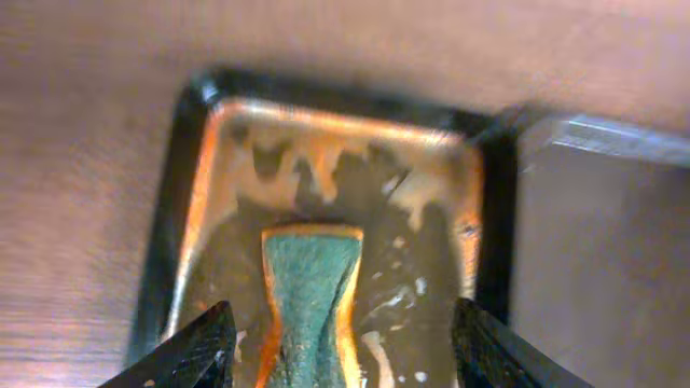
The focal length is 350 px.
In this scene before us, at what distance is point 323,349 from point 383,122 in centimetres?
13.7

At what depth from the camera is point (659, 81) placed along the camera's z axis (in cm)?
26.7

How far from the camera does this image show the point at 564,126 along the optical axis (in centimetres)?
24.4

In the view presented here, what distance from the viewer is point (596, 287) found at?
0.23 metres

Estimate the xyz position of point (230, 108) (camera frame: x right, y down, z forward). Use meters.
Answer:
(-0.071, -0.053, 0.213)

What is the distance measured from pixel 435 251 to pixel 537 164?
0.10 meters

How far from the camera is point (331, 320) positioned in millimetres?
187

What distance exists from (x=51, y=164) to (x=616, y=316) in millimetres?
367

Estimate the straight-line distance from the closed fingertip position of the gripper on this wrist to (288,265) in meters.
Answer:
0.10

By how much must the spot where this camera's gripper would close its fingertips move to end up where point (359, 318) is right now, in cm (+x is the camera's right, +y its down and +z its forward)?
(0.9, 3.9, 11.2)

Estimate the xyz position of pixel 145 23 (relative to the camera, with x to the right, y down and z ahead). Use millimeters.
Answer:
(-130, -112, 225)

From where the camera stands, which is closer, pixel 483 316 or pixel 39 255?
pixel 483 316

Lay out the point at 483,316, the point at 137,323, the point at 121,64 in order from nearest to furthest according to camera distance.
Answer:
the point at 483,316, the point at 137,323, the point at 121,64

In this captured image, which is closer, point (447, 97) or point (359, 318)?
point (359, 318)

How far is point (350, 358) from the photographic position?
0.19m

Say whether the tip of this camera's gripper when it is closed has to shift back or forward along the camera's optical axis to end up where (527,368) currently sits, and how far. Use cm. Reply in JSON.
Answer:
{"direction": "back", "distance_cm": 3.3}

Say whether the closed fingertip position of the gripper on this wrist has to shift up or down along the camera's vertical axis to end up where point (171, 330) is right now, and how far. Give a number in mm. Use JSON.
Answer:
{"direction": "down", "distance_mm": 42}

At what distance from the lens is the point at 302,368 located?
181 mm

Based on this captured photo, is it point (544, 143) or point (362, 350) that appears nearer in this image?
point (362, 350)

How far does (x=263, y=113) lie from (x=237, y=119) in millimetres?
16

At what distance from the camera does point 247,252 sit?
8.07 inches

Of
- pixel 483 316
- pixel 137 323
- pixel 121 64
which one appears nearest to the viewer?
pixel 483 316

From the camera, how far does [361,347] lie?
20.5cm

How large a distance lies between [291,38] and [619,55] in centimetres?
24.8

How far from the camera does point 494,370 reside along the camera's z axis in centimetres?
6.7

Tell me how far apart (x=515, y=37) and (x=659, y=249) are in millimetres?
180

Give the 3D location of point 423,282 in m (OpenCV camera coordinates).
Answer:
(0.047, 0.054, 0.214)
